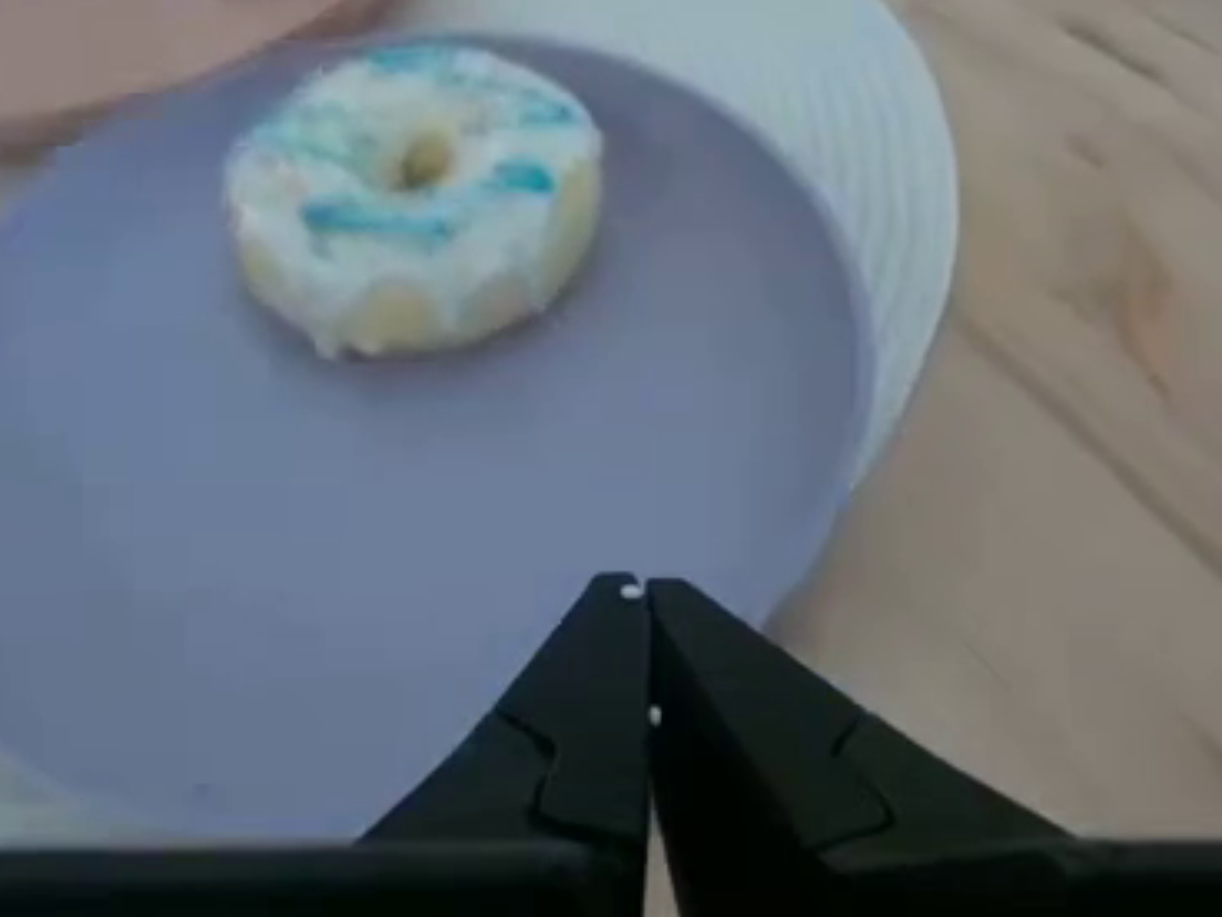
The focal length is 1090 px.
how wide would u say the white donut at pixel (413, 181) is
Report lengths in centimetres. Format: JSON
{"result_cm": 7.7}
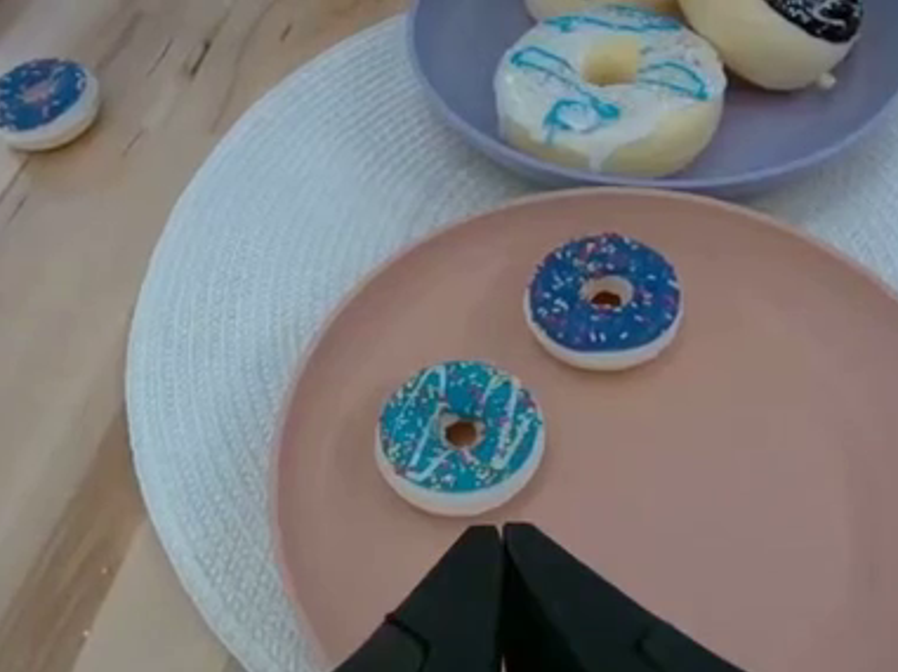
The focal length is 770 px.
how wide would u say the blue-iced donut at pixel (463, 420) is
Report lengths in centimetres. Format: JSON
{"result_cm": 4.7}
